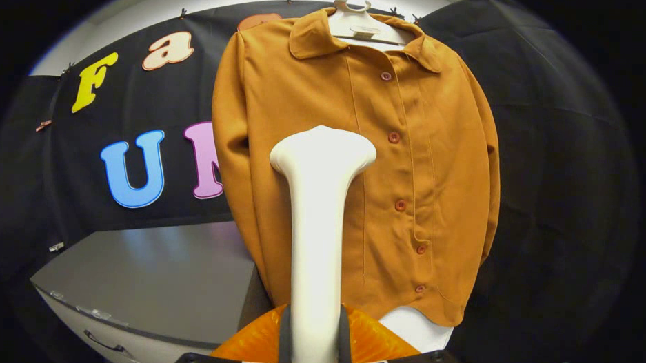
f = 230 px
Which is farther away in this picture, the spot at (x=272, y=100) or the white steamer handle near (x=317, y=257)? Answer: the spot at (x=272, y=100)
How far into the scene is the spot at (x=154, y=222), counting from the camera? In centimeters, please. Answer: It's about 67.3 cm away.
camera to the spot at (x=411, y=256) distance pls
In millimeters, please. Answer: Looks like 277 mm.
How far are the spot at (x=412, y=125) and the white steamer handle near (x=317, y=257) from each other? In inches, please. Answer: Just about 9.3 in.
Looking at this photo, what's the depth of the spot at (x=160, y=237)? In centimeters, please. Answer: Approximately 33.9 cm.
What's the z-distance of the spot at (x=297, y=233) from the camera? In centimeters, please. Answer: Approximately 13.6 cm.
